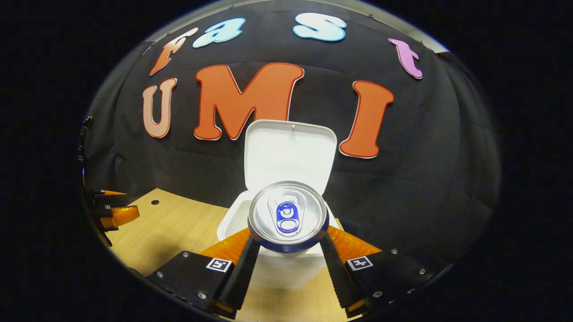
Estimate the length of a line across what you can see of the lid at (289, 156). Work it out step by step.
Real size ≈ 18.8 cm
Endpoints: (244, 154), (333, 159)
Apparent size = √((333 − 244)² + (159 − 154)²) = 89 px
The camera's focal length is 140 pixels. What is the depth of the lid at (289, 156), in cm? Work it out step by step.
Depth = focal length × real size / apparent size = 140 × 18.8 / 89 = 29.6 cm
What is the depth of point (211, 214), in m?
0.60
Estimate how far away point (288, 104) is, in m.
0.37
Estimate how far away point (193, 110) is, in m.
0.38
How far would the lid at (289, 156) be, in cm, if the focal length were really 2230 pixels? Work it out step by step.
Depth = focal length × real size / apparent size = 2230 × 18.8 / 89 = 471.1 cm
